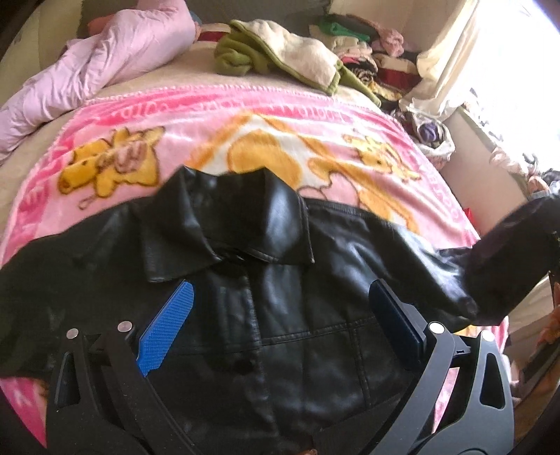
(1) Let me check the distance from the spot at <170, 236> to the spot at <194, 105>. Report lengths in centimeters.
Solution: approx. 35.0 centimeters
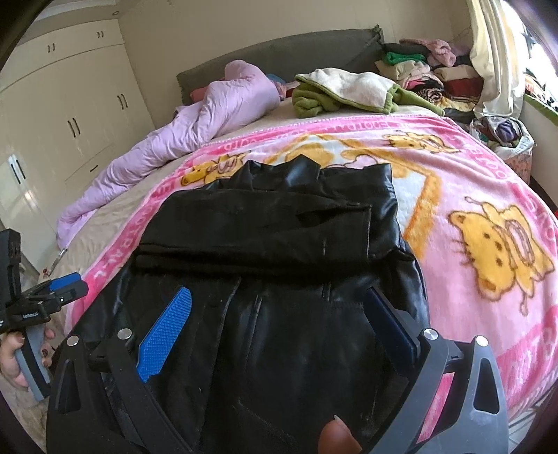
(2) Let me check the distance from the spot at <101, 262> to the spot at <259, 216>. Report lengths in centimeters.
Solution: approx. 42.0 centimeters
